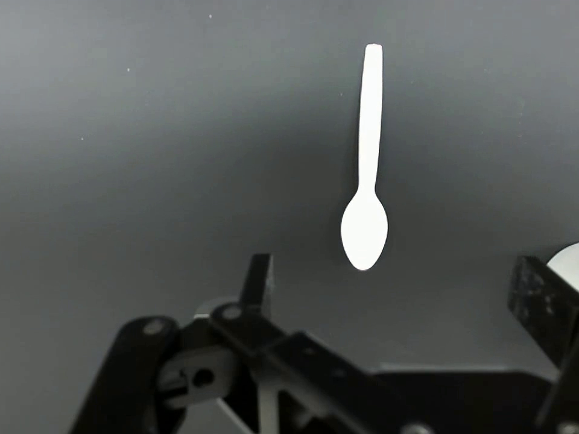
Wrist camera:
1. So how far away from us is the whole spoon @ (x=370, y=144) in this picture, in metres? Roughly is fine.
0.29 m.
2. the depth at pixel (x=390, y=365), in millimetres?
Pixel (x=390, y=365) sits about 344 mm away.
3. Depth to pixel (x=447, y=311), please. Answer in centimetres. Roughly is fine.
Pixel (x=447, y=311) sits about 33 cm away.
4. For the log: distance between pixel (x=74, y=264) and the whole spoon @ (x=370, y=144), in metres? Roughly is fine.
My estimate is 0.22 m.
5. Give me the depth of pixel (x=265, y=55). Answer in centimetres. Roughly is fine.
The depth is 28 cm.
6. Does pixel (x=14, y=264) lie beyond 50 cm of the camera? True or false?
false
